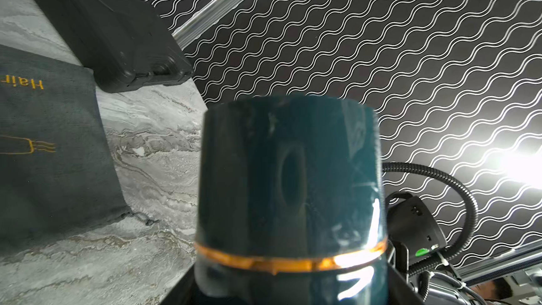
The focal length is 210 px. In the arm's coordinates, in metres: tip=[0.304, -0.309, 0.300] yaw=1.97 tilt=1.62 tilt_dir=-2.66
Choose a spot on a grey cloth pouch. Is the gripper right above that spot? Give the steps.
Grey cloth pouch: pixel (46, 149)
Where the gripper would land: below the image
Error right in the image ≈ -0.145 m
Error up in the image ≈ 0.173 m
Image right, in the arm's axes = (cos(yaw), sin(yaw)) = (cos(1.97), sin(1.97)) = (-0.389, 0.921)
Image up, in the arm's axes = (-sin(yaw), cos(yaw)) = (-0.921, -0.389)
Move = error right × image right + error up × image up = -0.145 × (-0.389, 0.921) + 0.173 × (-0.921, -0.389) = (-0.103, -0.201) m
New position = tip + move = (0.304, -0.309) + (-0.103, -0.201) = (0.201, -0.510) m
Distance to move = √((-0.103)² + (-0.201)²) = 0.226 m
Lined up (within 0.02 m)? 0.226 ≥ 0.02, so no
